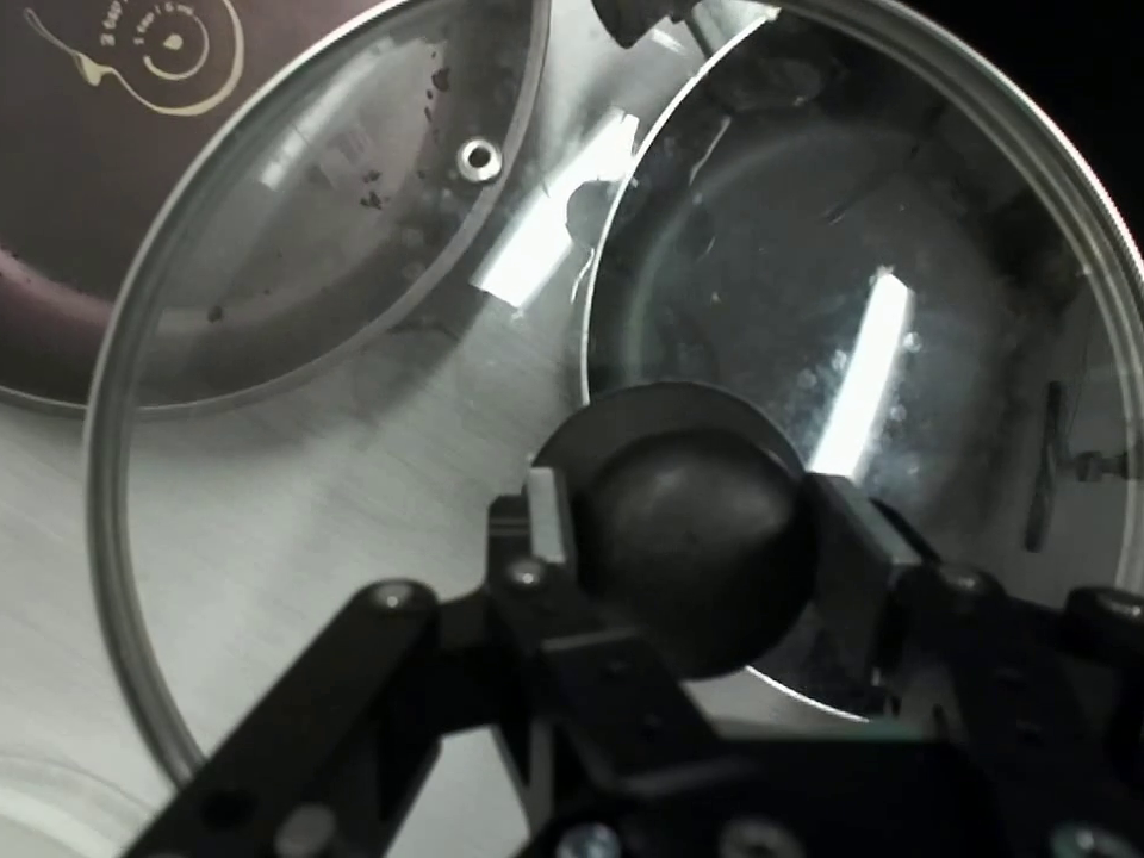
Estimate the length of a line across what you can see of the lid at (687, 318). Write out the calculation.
Physical size ≈ 24.2 cm
Edge pixels: (90, 425), (1129, 240)
Size in the image = √((1129 - 90)² + (425 - 240)²) = 1055 px
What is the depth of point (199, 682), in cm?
39.4
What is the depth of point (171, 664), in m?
0.39
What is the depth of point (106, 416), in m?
0.20
